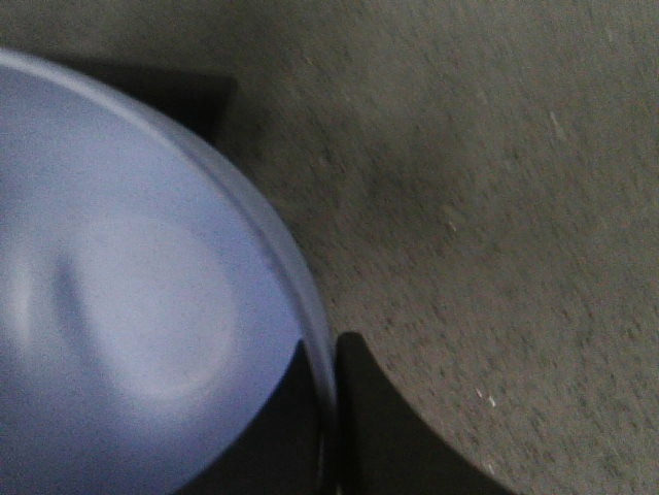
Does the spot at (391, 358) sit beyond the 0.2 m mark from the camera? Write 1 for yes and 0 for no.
1
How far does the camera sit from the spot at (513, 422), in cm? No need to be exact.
About 26 cm.
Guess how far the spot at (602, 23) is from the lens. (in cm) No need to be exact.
The spot at (602, 23) sits about 32 cm away.
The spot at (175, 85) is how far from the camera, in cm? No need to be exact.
Looks like 34 cm.
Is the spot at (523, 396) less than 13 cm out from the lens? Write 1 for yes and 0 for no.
0
